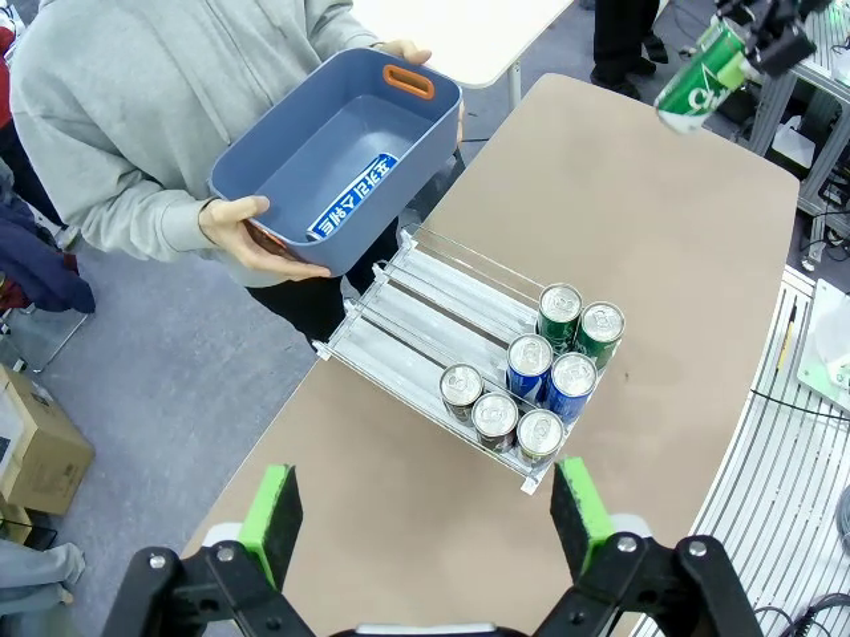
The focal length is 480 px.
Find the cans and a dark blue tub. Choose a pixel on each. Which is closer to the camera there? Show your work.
Cans: pixel (531, 385), depth ≈ 54.7 cm
Dark blue tub: pixel (334, 153), depth ≈ 62.7 cm
Depths: 54.7 < 62.7
Closer: cans
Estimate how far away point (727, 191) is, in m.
0.735
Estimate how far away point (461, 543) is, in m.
0.581
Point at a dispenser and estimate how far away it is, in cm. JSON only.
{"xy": [438, 313], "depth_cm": 72.1}
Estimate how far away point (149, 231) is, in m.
0.523
